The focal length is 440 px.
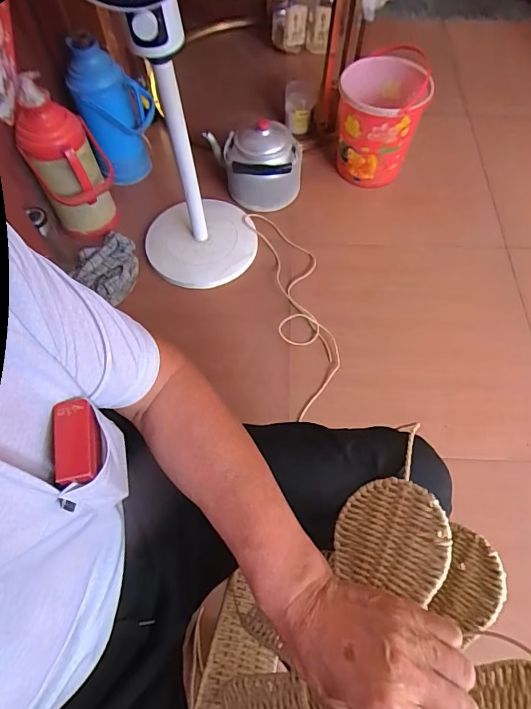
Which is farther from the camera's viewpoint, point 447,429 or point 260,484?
point 447,429

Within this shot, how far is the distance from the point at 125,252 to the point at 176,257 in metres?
0.128

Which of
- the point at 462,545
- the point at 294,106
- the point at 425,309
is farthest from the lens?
the point at 294,106

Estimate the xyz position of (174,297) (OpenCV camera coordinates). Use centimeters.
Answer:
(-22.5, -14.2, 109.7)

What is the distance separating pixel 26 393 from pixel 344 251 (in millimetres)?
995

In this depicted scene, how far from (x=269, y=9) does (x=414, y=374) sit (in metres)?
1.188

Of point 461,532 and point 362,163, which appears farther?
point 362,163

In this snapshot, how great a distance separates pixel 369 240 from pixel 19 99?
856 millimetres

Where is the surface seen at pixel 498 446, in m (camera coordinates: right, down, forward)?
(0.500, 0.197, 0.950)

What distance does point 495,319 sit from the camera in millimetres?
1100

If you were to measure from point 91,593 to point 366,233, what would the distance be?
1.052m

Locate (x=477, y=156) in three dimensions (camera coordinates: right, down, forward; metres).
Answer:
(0.619, -0.577, 1.286)

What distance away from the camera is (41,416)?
304 millimetres

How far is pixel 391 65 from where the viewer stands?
1.157m

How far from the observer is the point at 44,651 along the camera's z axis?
32.8 centimetres

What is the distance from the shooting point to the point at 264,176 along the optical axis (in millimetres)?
1121

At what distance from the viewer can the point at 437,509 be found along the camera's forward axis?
1.317 feet

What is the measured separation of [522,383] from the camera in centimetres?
102.4

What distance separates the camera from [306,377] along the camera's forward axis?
40.16 inches

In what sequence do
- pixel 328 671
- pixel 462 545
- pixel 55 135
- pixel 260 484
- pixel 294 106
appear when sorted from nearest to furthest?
1. pixel 328 671
2. pixel 260 484
3. pixel 462 545
4. pixel 55 135
5. pixel 294 106

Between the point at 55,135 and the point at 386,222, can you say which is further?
the point at 386,222

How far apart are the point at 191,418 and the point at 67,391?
0.367 ft

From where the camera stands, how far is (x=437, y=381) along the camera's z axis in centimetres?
103.0
